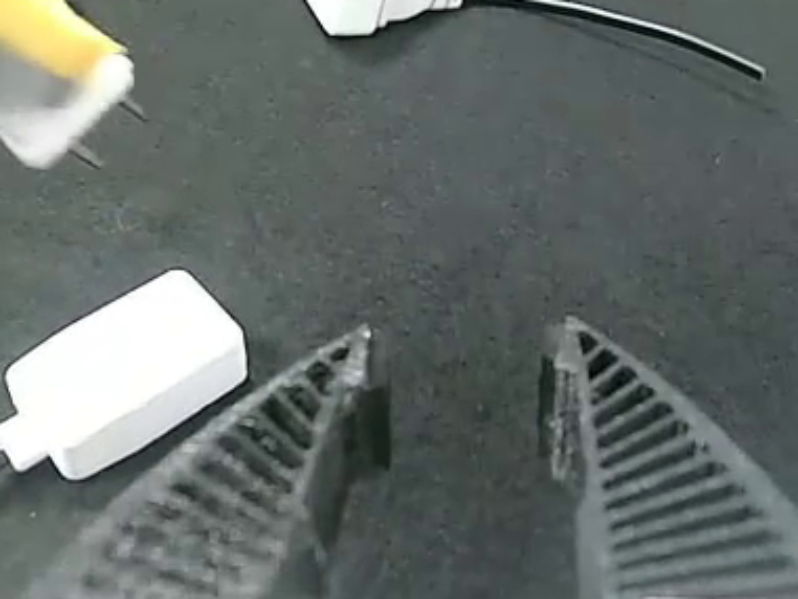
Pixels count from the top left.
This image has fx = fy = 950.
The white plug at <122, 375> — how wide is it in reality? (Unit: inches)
1.3 in

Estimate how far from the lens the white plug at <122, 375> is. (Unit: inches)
8.6 in

